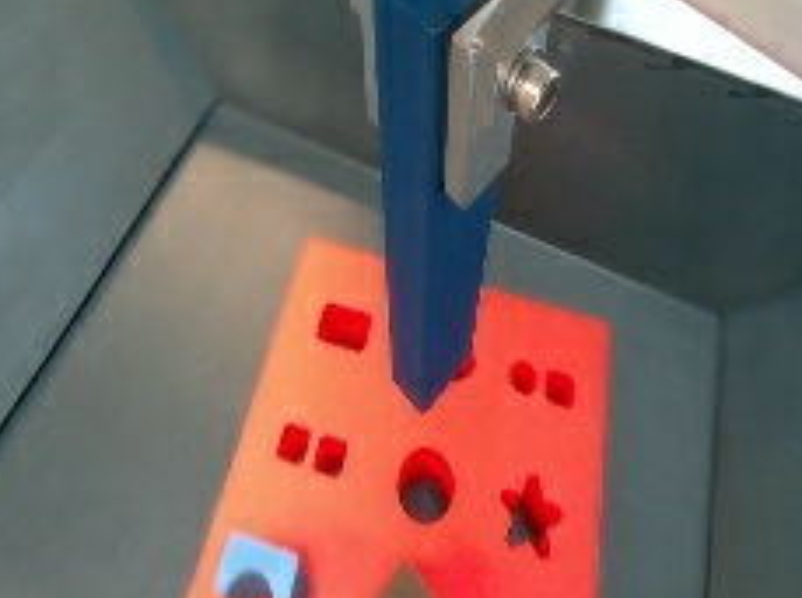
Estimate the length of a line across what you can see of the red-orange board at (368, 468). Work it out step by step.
Real size: about 23.4 cm
Edges: (232, 462), (599, 480)
Size in the image = sqrt((599 - 232)^2 + (480 - 462)^2) = 367 px
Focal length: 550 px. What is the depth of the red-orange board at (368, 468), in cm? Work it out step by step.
Depth = focal length * real size / size in the image = 550 * 23.4 / 367 = 35.1 cm
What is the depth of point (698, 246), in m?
0.429
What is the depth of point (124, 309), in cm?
45.0
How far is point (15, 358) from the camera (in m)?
0.411
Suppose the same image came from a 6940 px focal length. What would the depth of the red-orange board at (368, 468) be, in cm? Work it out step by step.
Depth = focal length * real size / size in the image = 6940 * 23.4 / 367 = 442.5 cm
